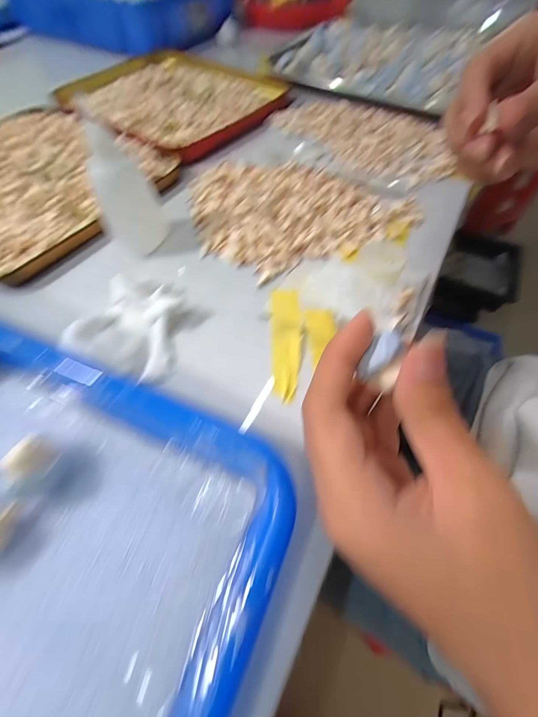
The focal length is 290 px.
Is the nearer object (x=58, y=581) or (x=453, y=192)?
(x=58, y=581)

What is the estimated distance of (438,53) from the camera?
1.195 feet

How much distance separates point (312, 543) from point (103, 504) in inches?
3.96

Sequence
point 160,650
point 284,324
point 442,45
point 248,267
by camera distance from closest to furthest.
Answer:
point 160,650 < point 284,324 < point 248,267 < point 442,45

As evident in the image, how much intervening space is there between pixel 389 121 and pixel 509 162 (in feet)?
0.731

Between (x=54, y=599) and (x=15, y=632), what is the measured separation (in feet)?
0.051

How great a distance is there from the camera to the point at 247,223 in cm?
22.8

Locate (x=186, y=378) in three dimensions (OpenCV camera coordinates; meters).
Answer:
(-0.051, 0.013, 0.177)

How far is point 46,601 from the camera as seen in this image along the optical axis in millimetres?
118

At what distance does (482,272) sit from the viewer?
1.132 meters

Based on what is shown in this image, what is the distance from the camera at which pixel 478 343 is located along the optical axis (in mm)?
1034

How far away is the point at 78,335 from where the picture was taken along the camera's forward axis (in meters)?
0.174

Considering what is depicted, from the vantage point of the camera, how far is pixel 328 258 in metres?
0.221

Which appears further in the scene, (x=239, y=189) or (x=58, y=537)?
(x=239, y=189)

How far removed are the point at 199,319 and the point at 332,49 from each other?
1.541 feet

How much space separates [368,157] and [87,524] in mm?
371

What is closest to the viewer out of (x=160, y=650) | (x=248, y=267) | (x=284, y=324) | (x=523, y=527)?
(x=523, y=527)

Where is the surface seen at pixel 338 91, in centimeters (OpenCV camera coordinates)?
(8.4, -32.3, 34.5)

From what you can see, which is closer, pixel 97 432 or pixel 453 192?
pixel 97 432

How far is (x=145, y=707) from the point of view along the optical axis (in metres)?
0.102

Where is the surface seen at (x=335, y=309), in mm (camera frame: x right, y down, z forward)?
(46, -34, 195)

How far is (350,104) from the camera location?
0.331m

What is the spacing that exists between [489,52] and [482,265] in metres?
1.209
